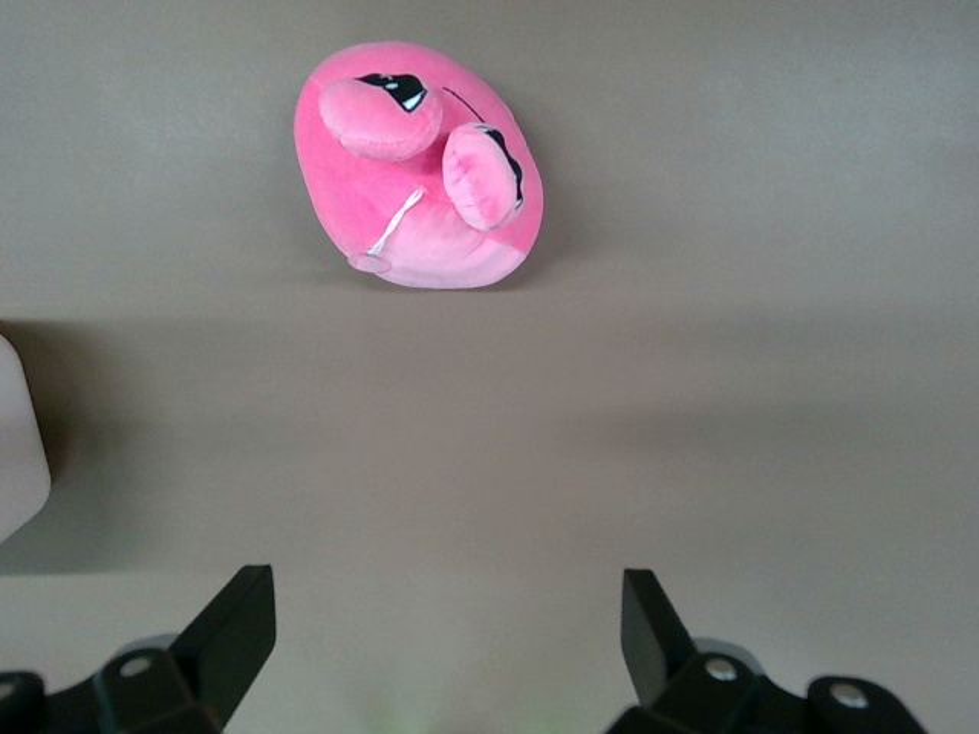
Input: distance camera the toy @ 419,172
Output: The toy @ 419,172 is at a depth of 338 mm.
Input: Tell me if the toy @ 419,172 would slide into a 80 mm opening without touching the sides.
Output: No.
